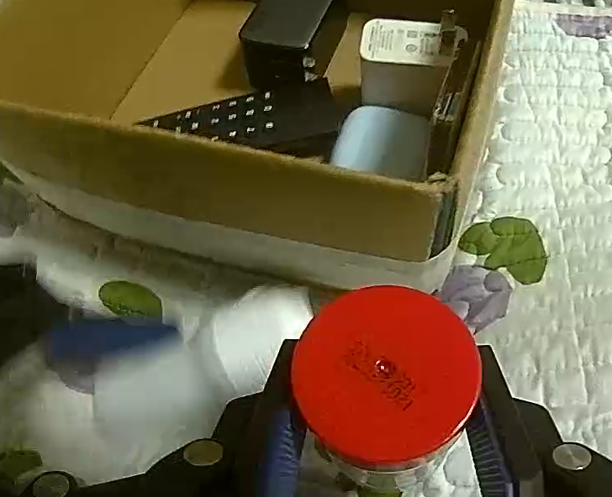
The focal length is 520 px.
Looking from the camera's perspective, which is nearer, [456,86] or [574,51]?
[456,86]

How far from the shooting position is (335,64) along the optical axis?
0.909ft

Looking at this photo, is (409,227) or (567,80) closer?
(409,227)

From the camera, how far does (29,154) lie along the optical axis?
18.4 cm

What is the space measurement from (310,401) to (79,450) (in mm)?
165

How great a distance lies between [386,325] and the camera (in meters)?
0.099

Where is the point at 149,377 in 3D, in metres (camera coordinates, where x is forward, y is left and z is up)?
(0.199, 0.064, -0.052)

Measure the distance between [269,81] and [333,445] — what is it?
0.217 meters

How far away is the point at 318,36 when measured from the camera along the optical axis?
0.820ft

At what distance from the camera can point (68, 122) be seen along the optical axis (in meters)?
0.150

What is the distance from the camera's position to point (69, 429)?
21.1cm

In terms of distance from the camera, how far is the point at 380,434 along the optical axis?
87mm

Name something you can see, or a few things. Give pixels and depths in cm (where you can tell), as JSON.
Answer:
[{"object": "brown cardboard box", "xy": [220, 171], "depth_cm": 14.5}, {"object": "red-lidded clear jar", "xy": [386, 374]}]

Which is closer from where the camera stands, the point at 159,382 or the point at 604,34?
the point at 159,382

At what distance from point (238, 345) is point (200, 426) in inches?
1.57

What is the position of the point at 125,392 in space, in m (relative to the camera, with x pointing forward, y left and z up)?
(0.203, 0.077, -0.060)

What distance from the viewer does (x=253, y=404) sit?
0.324 feet

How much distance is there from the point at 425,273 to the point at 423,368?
3.05 inches
